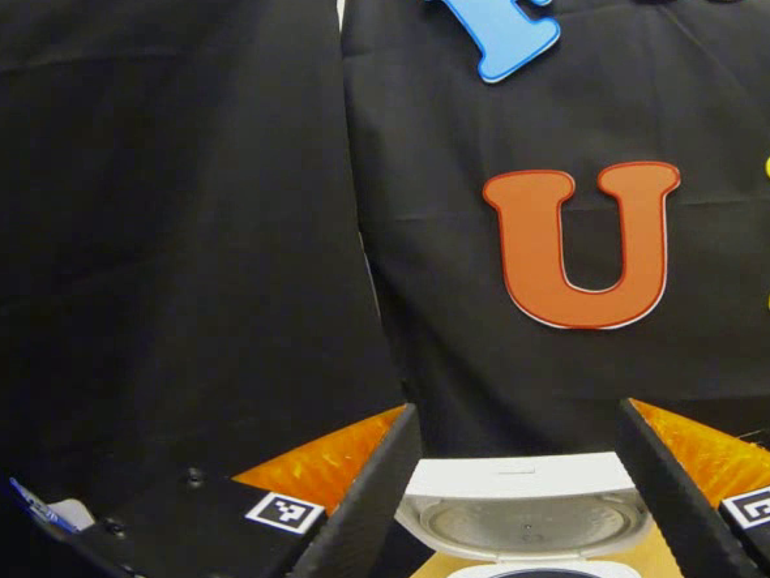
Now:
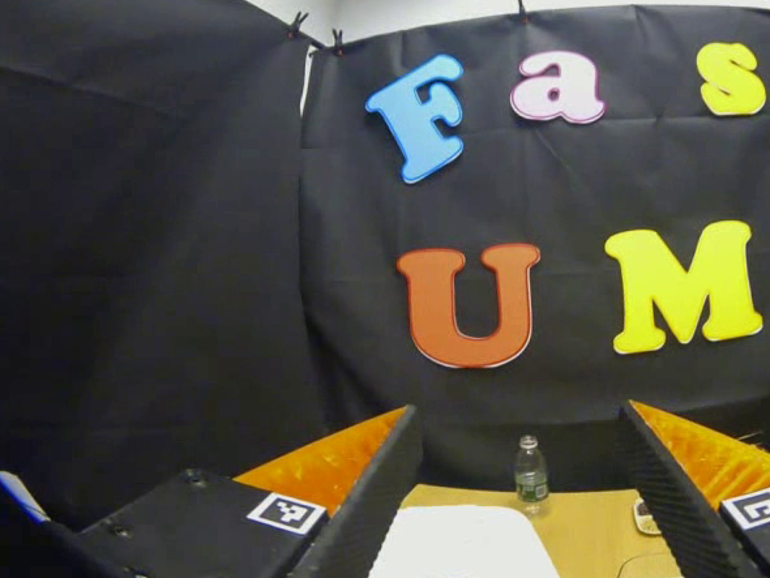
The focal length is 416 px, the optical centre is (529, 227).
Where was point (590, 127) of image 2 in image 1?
[736, 5]
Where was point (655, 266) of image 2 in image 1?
out of view
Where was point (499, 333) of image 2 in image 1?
[623, 283]
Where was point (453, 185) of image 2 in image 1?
[552, 83]
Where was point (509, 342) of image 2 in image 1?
[637, 295]
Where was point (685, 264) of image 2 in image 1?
out of view
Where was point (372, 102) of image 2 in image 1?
out of view
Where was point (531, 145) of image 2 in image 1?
[657, 26]
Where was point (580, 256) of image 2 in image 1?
[733, 179]
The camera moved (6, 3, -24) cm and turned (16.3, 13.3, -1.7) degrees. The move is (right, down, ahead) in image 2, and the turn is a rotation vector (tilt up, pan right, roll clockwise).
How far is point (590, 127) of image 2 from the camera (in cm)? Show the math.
Match in image 1: (736, 5)
Lens distortion: too large to triangulate
Depth ≈ 90.5 cm
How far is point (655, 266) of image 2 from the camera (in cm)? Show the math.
Match in image 1: out of view, so can't triangulate
Depth ≈ 81.4 cm
